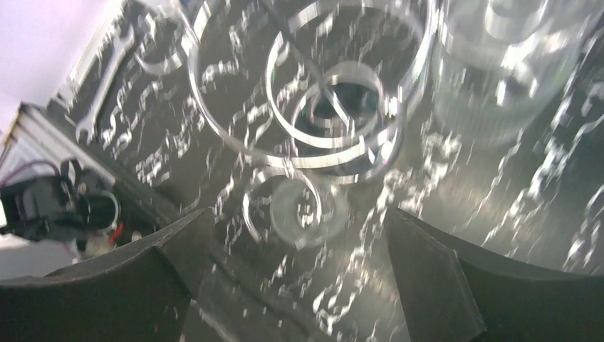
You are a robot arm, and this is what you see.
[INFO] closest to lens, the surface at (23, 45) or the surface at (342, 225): the surface at (342, 225)
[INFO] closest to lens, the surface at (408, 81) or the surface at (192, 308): the surface at (408, 81)
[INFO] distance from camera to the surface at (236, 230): 44 cm
